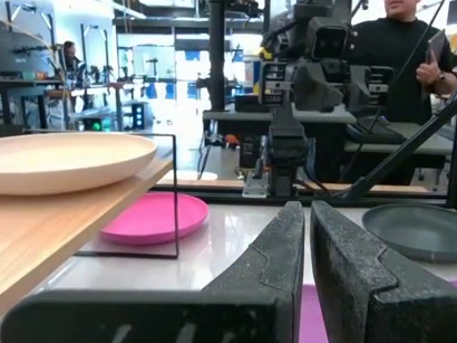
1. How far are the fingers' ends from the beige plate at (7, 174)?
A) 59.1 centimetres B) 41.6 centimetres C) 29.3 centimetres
C
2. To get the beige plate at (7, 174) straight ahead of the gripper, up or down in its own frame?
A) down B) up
A
